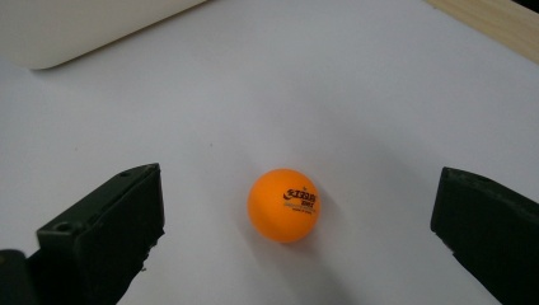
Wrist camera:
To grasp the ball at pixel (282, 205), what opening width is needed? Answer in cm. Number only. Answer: 3.8
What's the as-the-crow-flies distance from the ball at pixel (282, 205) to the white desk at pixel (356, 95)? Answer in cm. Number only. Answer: 12.2
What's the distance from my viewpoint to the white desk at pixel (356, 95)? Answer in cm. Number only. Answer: 21.4
